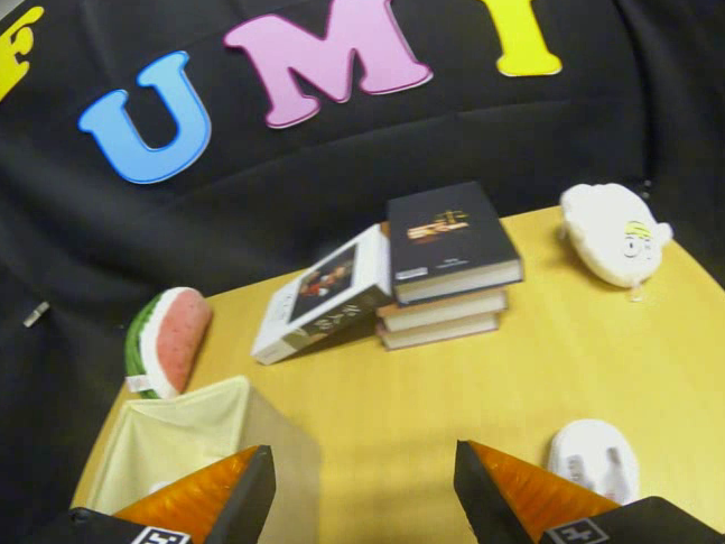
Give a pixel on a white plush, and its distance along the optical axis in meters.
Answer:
(613, 234), 0.414 meters

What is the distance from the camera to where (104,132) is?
643 mm

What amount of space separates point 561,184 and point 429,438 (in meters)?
0.724

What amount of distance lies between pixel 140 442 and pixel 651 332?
65.6cm

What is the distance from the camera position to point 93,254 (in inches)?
31.02

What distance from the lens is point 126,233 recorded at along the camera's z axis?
780 mm

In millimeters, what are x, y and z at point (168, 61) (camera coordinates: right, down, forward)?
(-404, -526, 572)

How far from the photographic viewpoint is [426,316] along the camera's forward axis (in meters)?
0.469

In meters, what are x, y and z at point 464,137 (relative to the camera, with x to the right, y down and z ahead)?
(0.211, -0.328, 0.708)

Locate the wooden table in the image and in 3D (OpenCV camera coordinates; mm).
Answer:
(647, 383), at (327, 135, 308)

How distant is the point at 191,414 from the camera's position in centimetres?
33.8

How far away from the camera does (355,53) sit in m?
0.600

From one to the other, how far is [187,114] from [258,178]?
9.26 inches

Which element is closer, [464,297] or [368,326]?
[464,297]

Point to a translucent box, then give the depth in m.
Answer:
[187,439], 0.364 m

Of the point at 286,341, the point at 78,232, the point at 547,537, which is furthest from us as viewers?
the point at 78,232

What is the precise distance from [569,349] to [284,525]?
396 mm

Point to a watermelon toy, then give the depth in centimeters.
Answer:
(167, 340), 59.3 centimeters

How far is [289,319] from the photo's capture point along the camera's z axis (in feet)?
1.804

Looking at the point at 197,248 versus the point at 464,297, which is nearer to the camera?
the point at 464,297

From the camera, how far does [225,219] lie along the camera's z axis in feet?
2.614
